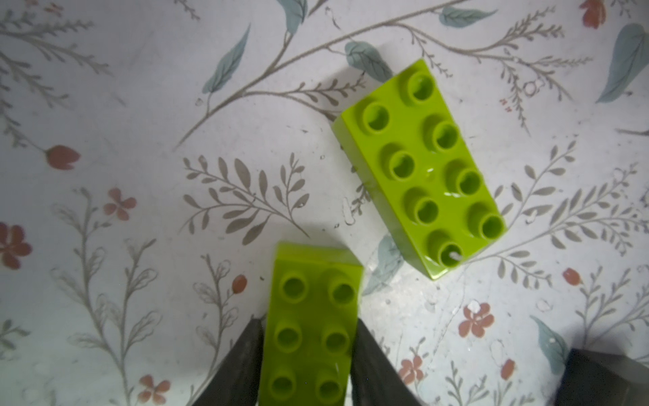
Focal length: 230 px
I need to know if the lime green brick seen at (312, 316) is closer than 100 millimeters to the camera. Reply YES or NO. YES.
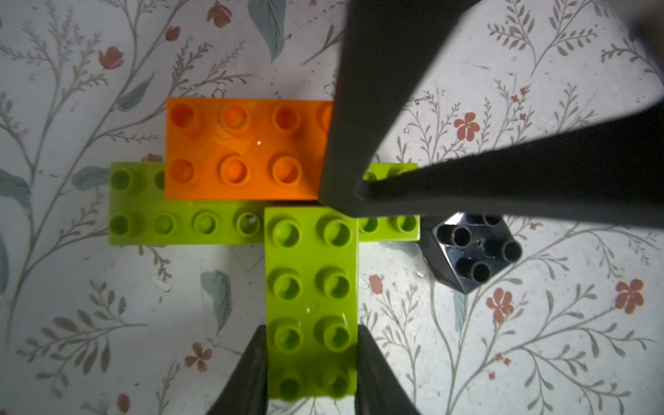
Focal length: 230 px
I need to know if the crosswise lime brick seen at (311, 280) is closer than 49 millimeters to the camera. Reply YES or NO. NO.
